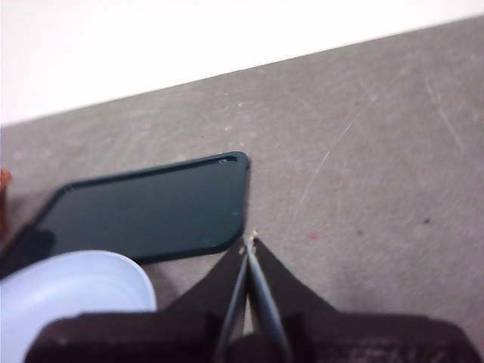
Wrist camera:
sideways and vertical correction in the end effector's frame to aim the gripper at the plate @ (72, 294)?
left by 15.2 cm / down by 12.7 cm
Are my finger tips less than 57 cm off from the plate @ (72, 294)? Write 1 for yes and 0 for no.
1
